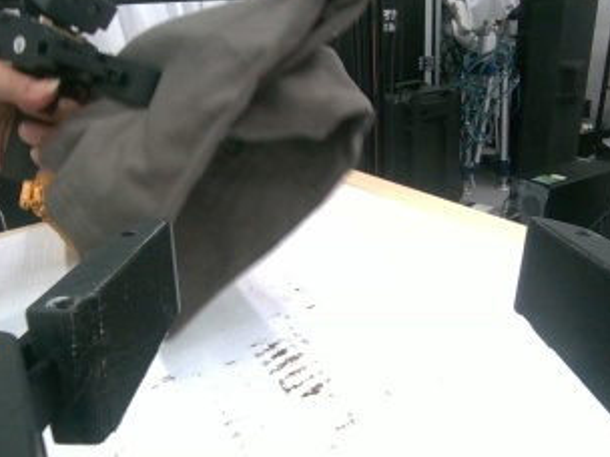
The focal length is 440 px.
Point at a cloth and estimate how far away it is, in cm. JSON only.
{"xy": [177, 157], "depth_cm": 22.7}
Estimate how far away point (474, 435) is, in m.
0.241
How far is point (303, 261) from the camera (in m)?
0.446
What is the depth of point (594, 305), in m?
0.074
